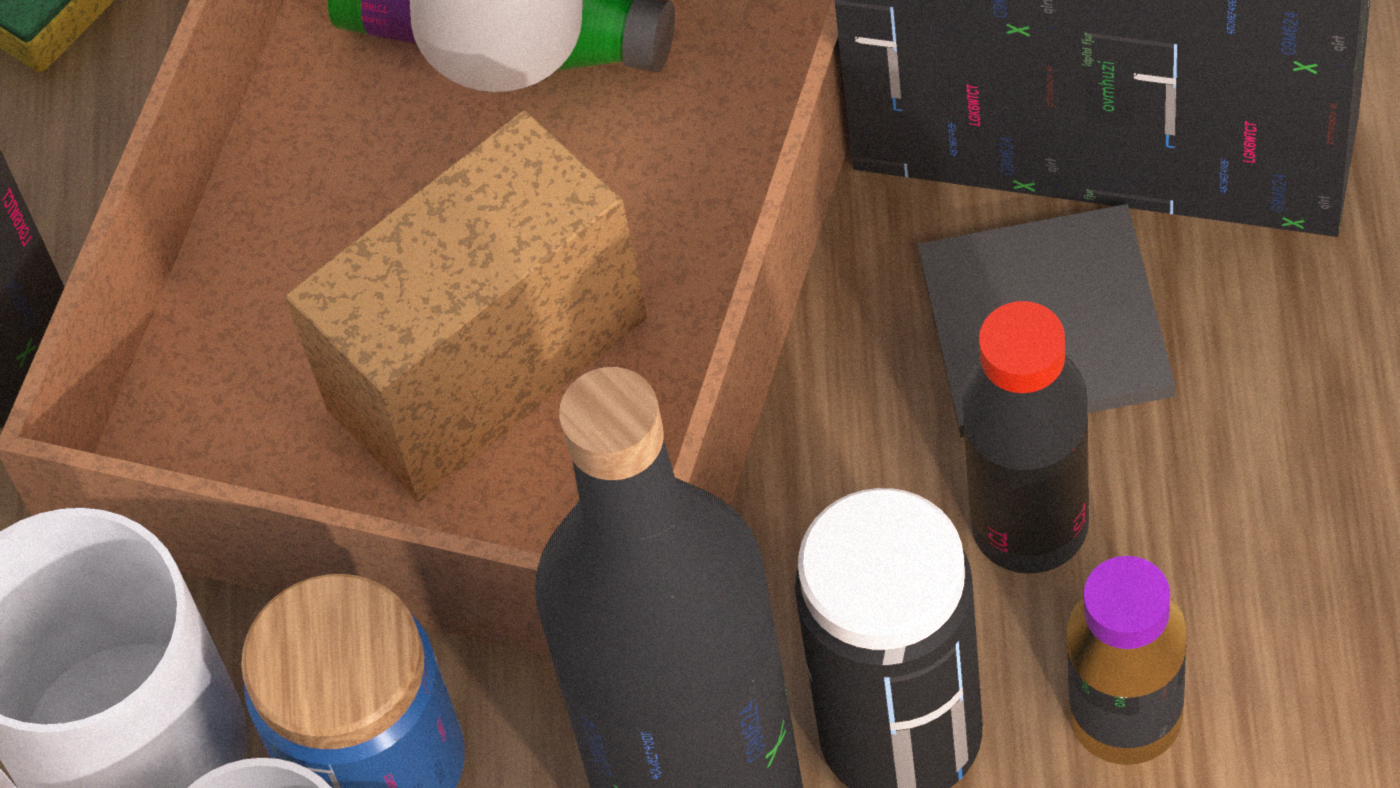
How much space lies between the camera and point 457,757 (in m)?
1.389

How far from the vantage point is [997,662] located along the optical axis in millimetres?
1407

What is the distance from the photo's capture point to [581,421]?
1128mm

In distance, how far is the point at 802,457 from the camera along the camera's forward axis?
145.8cm

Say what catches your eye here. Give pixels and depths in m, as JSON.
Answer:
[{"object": "bottle", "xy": [1026, 442], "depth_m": 1.338}]

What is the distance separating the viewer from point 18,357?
1.489 meters

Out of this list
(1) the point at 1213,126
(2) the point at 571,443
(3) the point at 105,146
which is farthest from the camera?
(3) the point at 105,146

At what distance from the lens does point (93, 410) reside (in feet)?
4.844

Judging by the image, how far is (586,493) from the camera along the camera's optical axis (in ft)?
3.785

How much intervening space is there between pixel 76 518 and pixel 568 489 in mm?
204

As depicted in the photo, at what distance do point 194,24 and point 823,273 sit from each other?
27.1 centimetres

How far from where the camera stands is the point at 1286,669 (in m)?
1.394

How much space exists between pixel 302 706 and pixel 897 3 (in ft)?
1.145

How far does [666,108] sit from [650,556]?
0.403 metres

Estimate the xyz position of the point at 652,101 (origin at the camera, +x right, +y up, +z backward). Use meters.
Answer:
(-0.020, 0.121, -1.545)

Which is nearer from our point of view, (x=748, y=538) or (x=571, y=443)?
(x=571, y=443)

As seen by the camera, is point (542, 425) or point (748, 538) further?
point (542, 425)

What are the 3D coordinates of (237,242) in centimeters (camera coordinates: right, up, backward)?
(-19.0, 6.2, -153.0)
